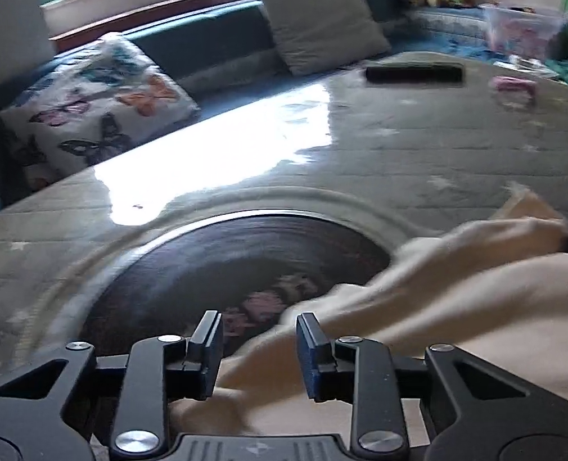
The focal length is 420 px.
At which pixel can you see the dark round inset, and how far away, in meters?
(245, 252), 0.308 meters

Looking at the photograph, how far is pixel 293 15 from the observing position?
70.85 inches

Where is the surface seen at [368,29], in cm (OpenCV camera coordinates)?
(43.9, -101.6, 192.4)

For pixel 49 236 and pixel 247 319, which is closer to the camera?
pixel 247 319

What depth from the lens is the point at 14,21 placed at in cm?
134.7

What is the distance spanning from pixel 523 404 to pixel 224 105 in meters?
1.643

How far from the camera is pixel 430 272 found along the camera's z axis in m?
0.228

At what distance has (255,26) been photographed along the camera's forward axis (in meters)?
1.814

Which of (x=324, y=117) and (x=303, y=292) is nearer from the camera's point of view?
(x=303, y=292)

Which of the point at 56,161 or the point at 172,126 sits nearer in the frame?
the point at 56,161

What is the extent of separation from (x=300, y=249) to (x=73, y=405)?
0.791 ft

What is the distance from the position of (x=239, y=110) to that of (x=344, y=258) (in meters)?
0.345

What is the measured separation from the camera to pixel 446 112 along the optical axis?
0.465m

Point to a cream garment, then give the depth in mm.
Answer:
[454, 303], 205 mm

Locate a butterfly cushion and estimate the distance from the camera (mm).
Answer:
(95, 107), 1303 mm

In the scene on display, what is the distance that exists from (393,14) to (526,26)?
850mm

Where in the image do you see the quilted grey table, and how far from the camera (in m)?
(426,141), 0.409 m

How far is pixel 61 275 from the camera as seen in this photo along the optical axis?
313 millimetres

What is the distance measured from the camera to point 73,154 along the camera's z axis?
48.62 inches

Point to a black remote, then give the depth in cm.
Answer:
[415,73], 58.5 cm

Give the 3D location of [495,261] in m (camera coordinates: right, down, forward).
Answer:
(0.127, 0.019, 0.228)

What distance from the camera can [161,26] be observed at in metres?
1.641
